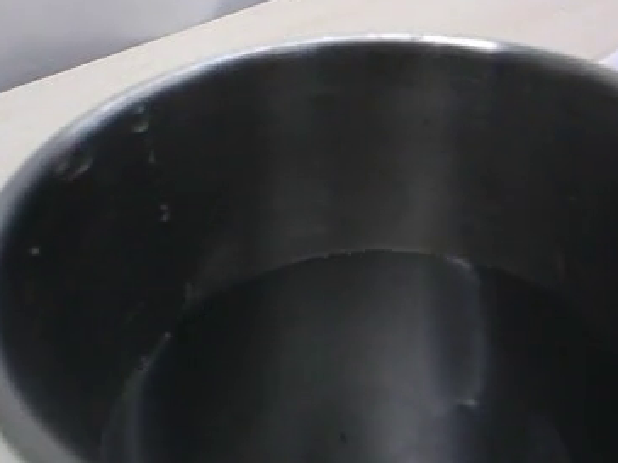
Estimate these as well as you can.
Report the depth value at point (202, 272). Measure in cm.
13.3
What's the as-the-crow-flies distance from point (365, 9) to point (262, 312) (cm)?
39.0
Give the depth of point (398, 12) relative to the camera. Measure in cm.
49.1
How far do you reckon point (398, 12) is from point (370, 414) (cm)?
38.7
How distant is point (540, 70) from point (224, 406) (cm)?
7.2
